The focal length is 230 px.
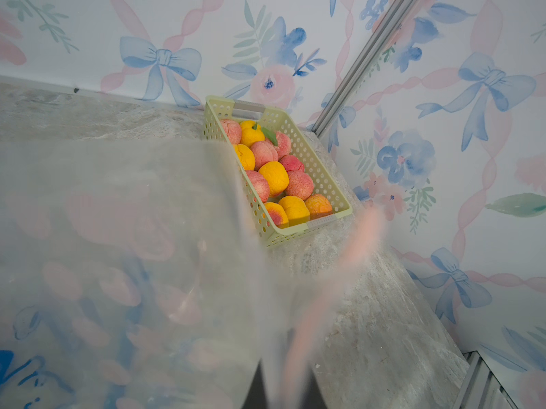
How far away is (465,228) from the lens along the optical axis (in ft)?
1.663

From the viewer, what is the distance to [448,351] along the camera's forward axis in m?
0.472

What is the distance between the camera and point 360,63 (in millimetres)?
657

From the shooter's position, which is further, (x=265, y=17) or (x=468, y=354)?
(x=468, y=354)

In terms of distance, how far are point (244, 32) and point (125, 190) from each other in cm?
38.5

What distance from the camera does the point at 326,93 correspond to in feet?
2.342

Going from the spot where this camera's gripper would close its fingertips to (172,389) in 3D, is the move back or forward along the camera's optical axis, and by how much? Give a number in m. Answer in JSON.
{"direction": "forward", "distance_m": 0.152}

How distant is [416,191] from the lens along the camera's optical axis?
23.01 inches

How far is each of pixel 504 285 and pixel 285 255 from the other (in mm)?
481

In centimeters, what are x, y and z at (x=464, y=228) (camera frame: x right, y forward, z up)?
(44.6, 50.9, -5.2)

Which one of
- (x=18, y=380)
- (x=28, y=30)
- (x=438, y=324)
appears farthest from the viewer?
(x=438, y=324)

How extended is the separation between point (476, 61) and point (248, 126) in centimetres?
50.8

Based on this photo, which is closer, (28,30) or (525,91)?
(28,30)

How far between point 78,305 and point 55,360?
0.154 ft

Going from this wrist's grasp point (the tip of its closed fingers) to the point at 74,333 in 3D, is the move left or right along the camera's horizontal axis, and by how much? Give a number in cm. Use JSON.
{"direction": "left", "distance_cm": 20.2}

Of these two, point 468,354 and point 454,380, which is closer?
point 454,380

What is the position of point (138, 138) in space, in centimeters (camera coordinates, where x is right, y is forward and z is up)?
(-23.4, 41.7, 10.8)

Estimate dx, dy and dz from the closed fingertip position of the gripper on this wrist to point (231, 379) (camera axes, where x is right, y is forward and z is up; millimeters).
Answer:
(-54, 179, -144)

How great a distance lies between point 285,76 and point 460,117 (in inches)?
16.86

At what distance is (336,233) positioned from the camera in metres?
0.525

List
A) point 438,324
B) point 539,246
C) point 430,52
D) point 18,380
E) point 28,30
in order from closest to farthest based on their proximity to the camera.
point 18,380 → point 28,30 → point 539,246 → point 438,324 → point 430,52

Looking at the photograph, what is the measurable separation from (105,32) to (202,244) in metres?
0.370

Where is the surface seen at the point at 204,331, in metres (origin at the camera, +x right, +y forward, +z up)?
(-0.085, 0.290, -0.149)

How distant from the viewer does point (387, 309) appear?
0.460m

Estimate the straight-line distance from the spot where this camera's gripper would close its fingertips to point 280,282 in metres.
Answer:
0.295

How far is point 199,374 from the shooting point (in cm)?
26.4

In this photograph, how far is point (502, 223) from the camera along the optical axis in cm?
45.8
